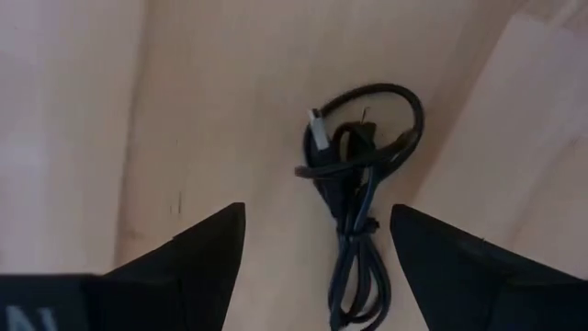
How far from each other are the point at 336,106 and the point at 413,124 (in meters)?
0.034

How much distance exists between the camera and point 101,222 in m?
0.159

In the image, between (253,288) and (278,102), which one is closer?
(278,102)

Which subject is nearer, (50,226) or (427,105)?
(427,105)

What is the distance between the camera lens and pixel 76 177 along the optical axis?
0.494 feet

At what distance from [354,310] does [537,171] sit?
4.39 inches

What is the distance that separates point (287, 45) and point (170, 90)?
5.6cm

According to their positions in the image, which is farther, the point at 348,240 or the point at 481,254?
the point at 348,240

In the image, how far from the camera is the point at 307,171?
13.1 centimetres

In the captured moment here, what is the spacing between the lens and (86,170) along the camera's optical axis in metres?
0.149

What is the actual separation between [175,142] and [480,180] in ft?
0.473

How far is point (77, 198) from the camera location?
155mm

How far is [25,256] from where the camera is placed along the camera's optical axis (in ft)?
0.558

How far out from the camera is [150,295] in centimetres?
4.8

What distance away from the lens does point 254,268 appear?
162 millimetres

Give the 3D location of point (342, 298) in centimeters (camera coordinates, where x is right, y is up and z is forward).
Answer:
(2.3, -6.6, 15.1)

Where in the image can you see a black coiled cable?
(354, 185)

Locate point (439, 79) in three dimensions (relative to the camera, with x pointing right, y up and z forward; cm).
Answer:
(6.0, 3.7, 12.4)
